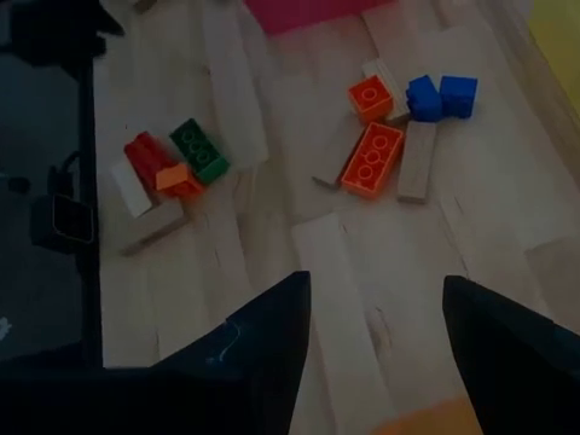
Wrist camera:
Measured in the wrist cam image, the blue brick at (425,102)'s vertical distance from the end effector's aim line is 31mm up.
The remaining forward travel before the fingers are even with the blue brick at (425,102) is 266mm.
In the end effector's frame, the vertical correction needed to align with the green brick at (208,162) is 26mm down.
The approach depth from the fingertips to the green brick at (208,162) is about 279mm.
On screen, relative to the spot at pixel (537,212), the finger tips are lower.
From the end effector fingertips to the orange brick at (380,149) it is 254mm.
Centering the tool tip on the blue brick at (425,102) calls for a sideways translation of 61mm right.
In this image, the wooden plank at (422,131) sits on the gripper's right.
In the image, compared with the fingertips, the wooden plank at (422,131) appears higher.
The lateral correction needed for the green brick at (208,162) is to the left.
